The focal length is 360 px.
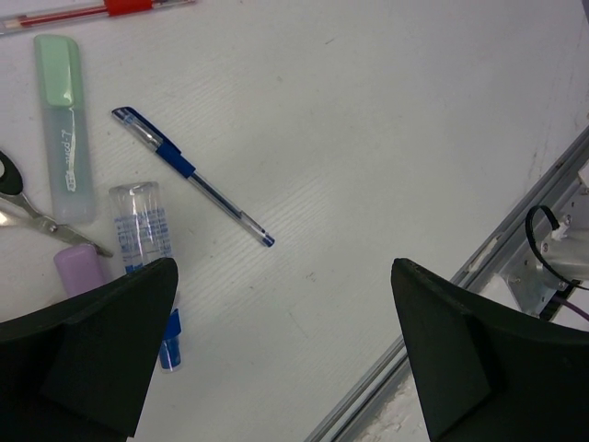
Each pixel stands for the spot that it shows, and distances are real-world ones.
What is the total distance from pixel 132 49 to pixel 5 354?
24.3 cm

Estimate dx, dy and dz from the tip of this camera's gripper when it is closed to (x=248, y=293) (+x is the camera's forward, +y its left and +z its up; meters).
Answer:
(0.141, 0.033, -0.038)

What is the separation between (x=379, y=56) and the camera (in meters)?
0.339

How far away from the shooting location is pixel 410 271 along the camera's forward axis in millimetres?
126

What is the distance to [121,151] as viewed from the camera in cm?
24.7

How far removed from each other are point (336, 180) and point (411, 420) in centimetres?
25.5

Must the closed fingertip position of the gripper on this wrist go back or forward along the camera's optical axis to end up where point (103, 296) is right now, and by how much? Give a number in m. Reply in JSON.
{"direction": "back", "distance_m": 0.052}

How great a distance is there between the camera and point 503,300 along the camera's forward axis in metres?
0.416

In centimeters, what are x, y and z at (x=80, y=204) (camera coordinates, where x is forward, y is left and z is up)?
(23.3, 14.1, 1.4)

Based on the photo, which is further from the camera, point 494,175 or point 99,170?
point 494,175

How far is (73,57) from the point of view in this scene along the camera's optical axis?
0.731 feet

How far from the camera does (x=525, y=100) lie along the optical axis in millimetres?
437

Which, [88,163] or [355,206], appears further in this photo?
[355,206]

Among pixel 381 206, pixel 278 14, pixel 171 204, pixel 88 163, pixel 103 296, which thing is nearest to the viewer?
pixel 103 296

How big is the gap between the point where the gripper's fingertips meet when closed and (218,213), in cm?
14.2

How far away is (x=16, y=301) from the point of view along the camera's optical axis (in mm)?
223

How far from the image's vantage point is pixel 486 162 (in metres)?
0.409

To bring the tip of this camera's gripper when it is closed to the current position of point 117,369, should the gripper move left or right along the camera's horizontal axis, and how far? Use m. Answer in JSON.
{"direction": "left", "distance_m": 0.045}

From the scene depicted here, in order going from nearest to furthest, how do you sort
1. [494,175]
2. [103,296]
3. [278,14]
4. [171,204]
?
1. [103,296]
2. [171,204]
3. [278,14]
4. [494,175]

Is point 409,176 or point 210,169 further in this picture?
point 409,176

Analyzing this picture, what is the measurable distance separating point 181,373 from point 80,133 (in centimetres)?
18.2

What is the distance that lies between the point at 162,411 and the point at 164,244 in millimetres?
127

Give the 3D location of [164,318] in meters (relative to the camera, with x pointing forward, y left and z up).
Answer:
(0.136, 0.050, -0.035)

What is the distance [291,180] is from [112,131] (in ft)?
0.451

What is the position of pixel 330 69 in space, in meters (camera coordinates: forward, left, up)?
(0.316, -0.030, 0.138)

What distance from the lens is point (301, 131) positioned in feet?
1.004

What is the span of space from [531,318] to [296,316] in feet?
0.793
